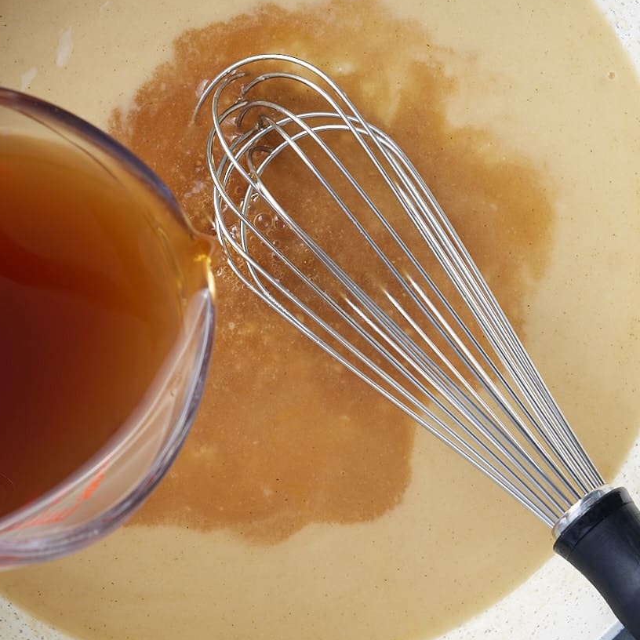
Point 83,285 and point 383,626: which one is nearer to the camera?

point 83,285

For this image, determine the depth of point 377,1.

17.4 inches

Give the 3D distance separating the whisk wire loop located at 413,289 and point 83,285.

5.0 inches

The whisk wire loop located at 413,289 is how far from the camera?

17.1 inches

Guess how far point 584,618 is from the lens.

17.1 inches

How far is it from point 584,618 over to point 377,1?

7.3 inches

